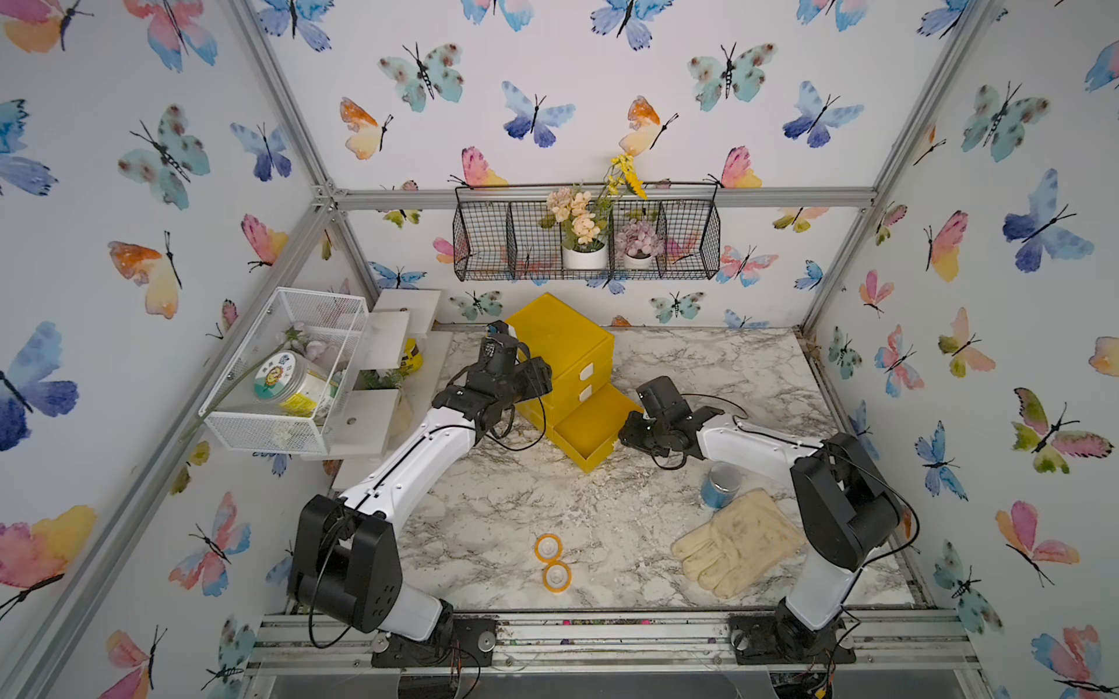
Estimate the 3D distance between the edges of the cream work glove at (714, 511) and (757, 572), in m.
0.129
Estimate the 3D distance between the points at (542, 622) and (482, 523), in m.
0.220
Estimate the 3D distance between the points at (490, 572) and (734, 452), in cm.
51.7
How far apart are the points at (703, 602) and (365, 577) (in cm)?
61.8
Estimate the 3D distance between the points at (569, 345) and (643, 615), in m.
0.521
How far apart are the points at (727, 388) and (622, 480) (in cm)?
37.6
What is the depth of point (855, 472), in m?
0.524
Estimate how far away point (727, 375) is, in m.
1.138
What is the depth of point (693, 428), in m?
0.674
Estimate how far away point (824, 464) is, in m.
0.532
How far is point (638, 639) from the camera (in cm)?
76.9
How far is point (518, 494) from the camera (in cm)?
93.0
